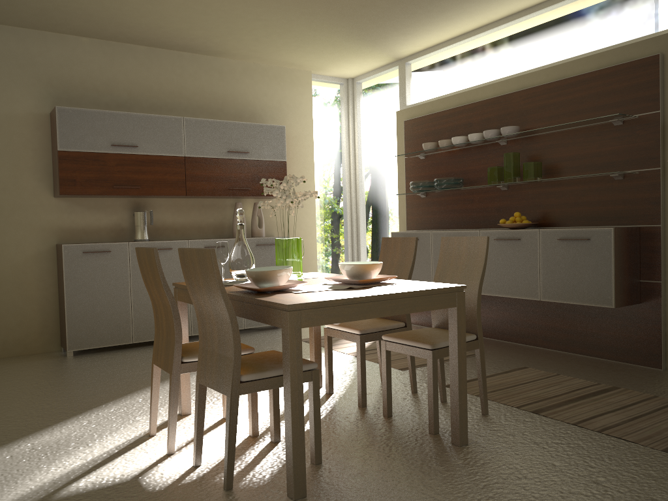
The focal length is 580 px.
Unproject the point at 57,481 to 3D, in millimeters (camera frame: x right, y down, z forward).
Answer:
(-1229, 1023, 2568)

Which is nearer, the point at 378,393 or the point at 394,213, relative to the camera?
the point at 378,393

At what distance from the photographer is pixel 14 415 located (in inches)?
140

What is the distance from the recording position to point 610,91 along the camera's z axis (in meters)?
4.40

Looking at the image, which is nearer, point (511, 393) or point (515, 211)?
point (511, 393)

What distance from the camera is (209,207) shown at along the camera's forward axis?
628 centimetres

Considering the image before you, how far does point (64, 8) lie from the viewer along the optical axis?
15.9 feet

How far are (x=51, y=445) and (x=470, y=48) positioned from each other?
4960 mm

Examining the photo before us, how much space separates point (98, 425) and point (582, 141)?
4.03 m

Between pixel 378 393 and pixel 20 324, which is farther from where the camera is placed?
pixel 20 324

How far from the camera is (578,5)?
4752 millimetres

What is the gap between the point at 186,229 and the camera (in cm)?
615

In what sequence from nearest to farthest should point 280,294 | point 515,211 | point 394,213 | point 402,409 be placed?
point 280,294 < point 402,409 < point 515,211 < point 394,213

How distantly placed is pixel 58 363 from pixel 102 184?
5.36ft

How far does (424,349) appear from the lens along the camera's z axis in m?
3.04

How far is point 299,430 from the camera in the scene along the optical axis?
232cm

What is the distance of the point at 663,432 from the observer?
2.94 metres

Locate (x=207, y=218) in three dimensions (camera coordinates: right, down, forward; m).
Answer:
(-1.37, -0.35, 6.27)

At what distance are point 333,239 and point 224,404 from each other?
4.14 meters

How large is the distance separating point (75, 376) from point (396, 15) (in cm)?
409

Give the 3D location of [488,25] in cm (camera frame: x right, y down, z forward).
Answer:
(148, -214, 552)

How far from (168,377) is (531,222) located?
10.8 ft

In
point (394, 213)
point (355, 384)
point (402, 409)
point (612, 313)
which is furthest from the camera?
point (394, 213)
